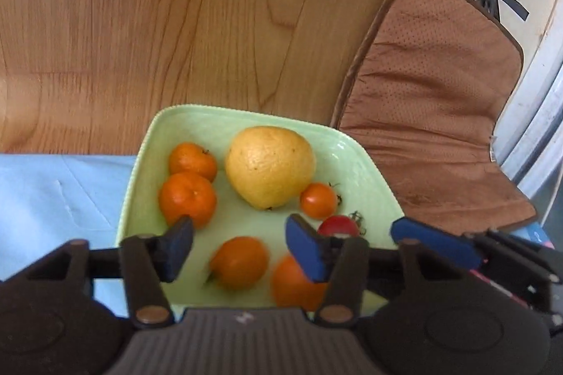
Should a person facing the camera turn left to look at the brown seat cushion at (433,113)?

yes

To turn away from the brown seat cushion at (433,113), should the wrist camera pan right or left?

left

